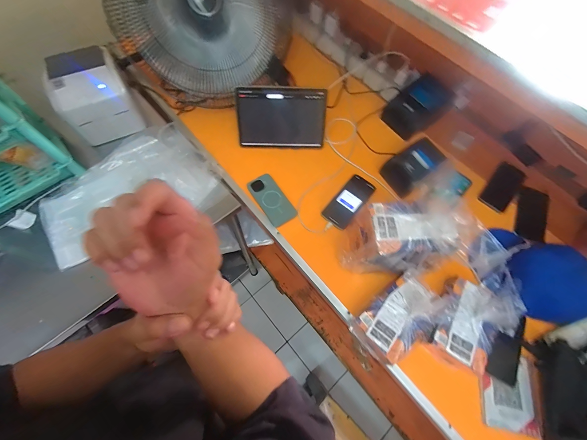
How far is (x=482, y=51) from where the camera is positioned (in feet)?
1.597

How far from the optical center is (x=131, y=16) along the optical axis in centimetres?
79.5

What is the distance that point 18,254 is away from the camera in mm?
622

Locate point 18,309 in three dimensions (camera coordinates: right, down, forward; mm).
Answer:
(-608, 198, 565)

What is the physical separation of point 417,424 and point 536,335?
2.081 feet

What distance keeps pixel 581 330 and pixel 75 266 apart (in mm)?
1169

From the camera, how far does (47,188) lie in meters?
0.688

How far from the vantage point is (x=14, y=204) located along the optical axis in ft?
2.160

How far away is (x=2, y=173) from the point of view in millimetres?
676

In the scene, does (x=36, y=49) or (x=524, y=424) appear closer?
(x=524, y=424)

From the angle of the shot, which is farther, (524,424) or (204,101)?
(204,101)

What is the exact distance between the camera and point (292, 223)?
67.9cm

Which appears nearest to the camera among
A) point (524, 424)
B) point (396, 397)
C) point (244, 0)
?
point (524, 424)

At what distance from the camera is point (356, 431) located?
31.08 inches

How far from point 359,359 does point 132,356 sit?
38.08 inches

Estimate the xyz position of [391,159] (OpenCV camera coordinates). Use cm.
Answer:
(28.6, -17.5, 74.4)

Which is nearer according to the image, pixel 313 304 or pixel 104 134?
pixel 104 134

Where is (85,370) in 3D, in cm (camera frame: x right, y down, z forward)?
(-22.9, 16.6, 28.2)

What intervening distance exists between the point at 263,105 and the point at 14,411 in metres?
0.722

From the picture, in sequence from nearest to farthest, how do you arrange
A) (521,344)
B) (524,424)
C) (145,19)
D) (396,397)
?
1. (524,424)
2. (521,344)
3. (145,19)
4. (396,397)

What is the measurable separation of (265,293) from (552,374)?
108.9cm

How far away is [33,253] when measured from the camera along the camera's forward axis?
2.063ft

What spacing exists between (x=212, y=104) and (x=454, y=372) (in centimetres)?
105.5
